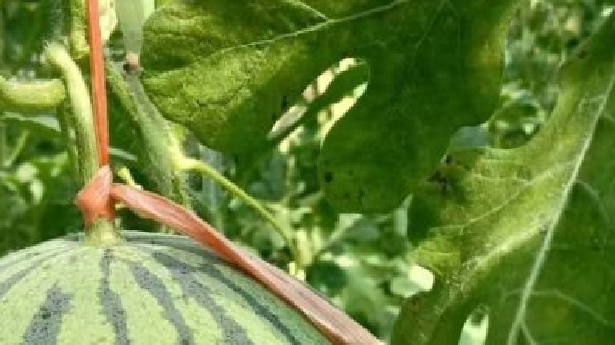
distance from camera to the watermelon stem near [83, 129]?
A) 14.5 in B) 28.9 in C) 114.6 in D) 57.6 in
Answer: B
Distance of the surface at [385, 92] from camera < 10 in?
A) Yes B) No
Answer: B
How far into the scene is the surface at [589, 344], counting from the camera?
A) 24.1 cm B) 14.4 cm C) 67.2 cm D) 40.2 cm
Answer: C
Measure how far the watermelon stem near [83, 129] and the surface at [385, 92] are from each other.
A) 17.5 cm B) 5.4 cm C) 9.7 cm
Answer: C
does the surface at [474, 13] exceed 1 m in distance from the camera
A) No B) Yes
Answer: A
